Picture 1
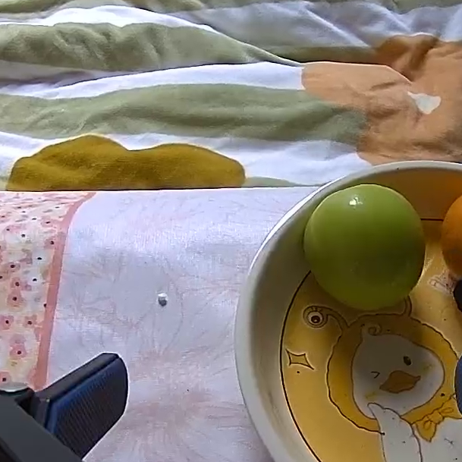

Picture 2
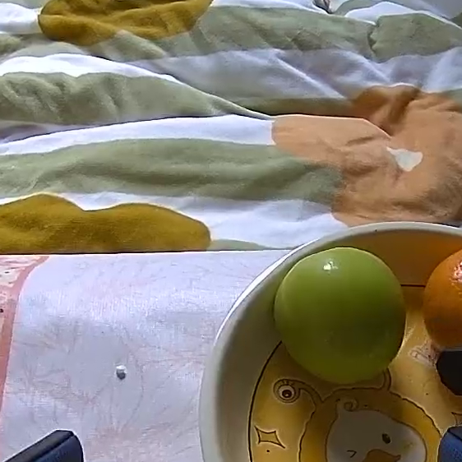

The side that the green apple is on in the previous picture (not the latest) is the right.
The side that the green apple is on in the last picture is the right.
